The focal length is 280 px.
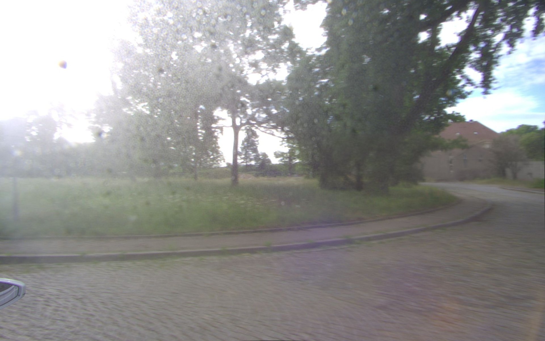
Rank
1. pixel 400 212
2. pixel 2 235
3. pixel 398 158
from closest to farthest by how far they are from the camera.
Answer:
pixel 2 235
pixel 400 212
pixel 398 158

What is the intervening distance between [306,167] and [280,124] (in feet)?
90.2

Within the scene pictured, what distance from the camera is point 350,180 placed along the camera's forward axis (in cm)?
2100

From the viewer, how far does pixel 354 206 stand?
10.4 metres

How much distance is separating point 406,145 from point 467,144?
58.5 m

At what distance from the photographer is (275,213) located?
844cm

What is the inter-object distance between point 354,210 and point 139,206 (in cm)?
695

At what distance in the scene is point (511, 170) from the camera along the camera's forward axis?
51.7 meters

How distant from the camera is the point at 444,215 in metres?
10.3

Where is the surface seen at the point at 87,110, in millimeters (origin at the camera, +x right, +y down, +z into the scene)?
(-42820, -14343, 64254)

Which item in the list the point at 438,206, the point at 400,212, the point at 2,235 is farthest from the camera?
the point at 438,206

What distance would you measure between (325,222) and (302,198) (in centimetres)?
468

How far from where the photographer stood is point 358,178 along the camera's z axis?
839 inches

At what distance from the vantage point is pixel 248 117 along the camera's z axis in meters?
23.6

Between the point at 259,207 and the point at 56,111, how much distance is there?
212 feet

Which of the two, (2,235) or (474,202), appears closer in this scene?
(2,235)

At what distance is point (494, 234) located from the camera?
7.43 metres

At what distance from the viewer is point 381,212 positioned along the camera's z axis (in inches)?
386

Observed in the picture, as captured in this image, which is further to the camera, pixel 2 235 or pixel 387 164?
pixel 387 164

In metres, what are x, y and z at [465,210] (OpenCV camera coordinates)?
(8.06, 1.38, 11.66)

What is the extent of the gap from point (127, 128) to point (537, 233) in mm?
32480

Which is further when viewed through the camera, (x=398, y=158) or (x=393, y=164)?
(x=398, y=158)

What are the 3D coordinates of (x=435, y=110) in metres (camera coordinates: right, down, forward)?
(10.59, -4.05, 18.12)
